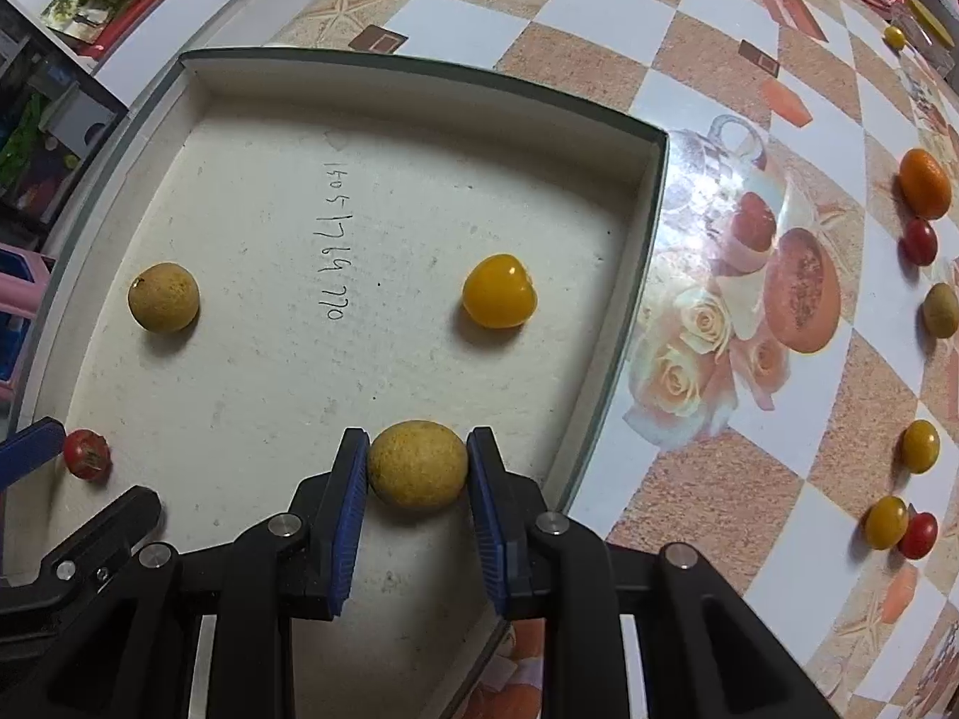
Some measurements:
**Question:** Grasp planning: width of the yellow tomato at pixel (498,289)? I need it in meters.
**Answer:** 0.022 meters, roughly.

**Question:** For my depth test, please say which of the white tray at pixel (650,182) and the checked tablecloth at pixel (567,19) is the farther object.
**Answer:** The checked tablecloth is the farther one.

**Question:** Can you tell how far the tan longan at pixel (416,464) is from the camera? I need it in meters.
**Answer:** Somewhere near 0.104 meters.

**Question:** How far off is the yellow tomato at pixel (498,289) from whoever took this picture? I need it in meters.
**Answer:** The camera is 0.119 meters from the yellow tomato at pixel (498,289).

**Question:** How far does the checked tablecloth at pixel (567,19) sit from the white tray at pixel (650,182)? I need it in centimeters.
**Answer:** Around 12.1 centimeters, point to point.

